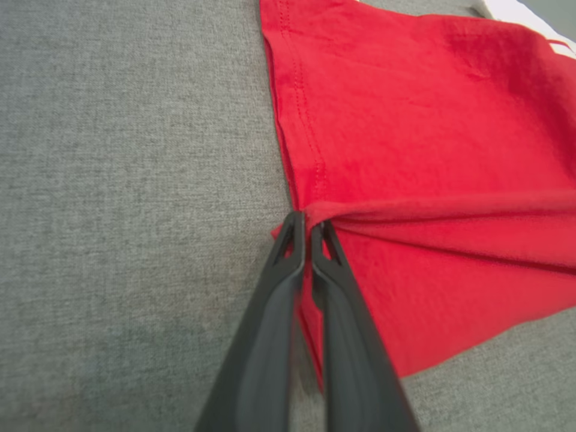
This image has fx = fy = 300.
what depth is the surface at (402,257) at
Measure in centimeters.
13.8 cm.

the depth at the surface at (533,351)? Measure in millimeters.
143 mm.

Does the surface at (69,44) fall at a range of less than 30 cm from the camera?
Yes.

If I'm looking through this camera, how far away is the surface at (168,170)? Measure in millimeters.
123 mm.

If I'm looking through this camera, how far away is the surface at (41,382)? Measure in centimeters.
9.2 cm.

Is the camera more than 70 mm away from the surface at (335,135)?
Yes.

